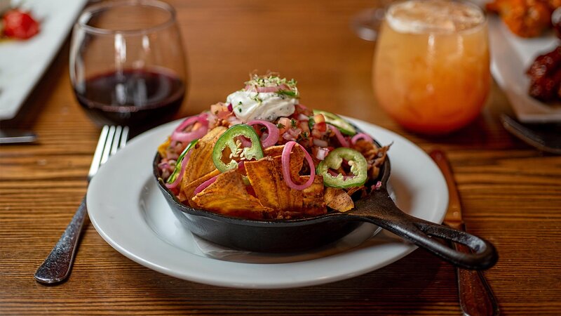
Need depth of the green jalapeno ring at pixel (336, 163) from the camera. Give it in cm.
73.5 cm
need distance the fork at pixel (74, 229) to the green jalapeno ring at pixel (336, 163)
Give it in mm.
217 mm
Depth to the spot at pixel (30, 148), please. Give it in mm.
941 mm
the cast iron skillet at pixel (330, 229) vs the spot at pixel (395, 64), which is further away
the spot at pixel (395, 64)
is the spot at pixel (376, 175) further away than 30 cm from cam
yes
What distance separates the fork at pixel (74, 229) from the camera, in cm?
77.3 cm
